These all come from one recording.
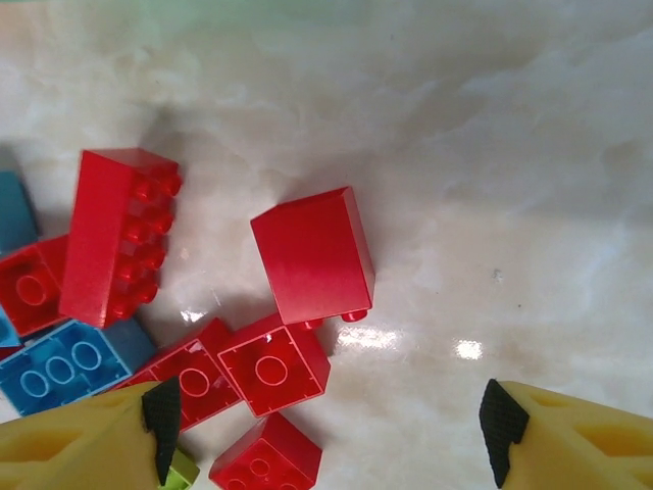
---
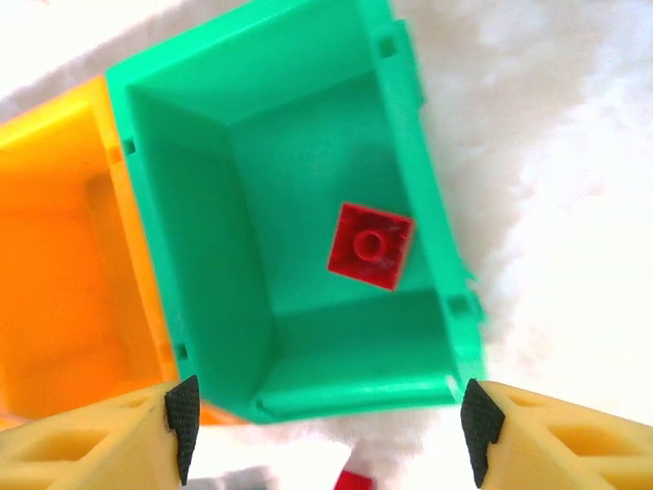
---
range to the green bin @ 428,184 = 13 cm
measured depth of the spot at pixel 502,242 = 20 cm
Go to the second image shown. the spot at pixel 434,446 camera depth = 22 cm
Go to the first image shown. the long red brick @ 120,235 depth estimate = 14 cm
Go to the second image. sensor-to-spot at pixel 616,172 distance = 18 cm
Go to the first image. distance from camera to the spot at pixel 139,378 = 16 cm
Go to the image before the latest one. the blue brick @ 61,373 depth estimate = 17 cm
